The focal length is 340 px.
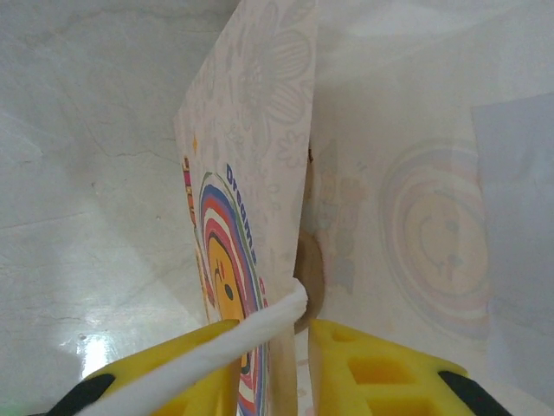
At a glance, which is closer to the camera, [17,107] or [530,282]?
[530,282]

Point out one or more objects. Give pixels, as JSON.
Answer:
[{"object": "white handle cord", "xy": [216, 347]}, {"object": "printed paper bag", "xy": [251, 217]}]

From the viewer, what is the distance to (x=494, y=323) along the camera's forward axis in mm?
172

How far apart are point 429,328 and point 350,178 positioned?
120 mm

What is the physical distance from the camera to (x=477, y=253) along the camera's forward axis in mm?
177

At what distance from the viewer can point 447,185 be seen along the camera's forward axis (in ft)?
0.615

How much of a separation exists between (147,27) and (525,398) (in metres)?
0.362

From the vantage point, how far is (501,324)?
16.8 centimetres

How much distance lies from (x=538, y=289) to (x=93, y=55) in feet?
1.113

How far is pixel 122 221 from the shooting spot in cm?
30.0

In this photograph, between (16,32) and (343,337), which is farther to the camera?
(16,32)

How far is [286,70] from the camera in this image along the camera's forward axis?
3.21 inches

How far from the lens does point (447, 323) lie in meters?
0.200

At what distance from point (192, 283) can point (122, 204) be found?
9.8cm

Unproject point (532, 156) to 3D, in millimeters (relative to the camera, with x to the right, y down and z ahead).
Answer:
(115, -23, 148)

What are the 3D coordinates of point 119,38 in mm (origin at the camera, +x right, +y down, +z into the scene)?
(-129, -144, 284)

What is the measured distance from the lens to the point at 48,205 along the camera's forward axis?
27.9cm

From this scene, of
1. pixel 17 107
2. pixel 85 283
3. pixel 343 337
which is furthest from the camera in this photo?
pixel 85 283
